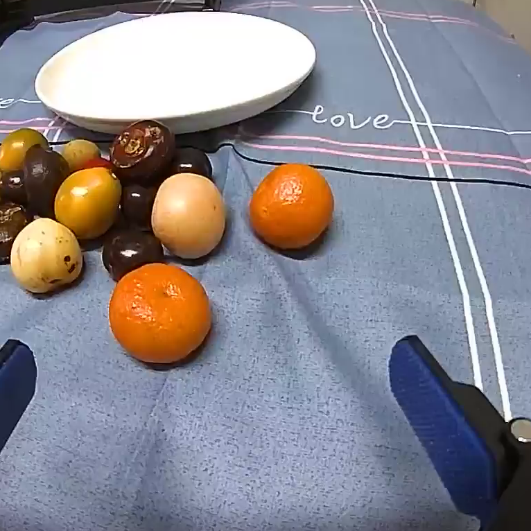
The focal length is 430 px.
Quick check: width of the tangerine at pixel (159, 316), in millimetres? roughly 43 millimetres
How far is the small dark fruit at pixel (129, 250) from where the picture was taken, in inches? roughly 8.4 inches
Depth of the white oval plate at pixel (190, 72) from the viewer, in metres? roughly 0.393 metres
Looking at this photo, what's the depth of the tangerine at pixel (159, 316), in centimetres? roughly 17.0 centimetres
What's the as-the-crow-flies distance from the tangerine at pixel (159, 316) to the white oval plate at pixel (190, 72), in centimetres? roughly 28.8 centimetres
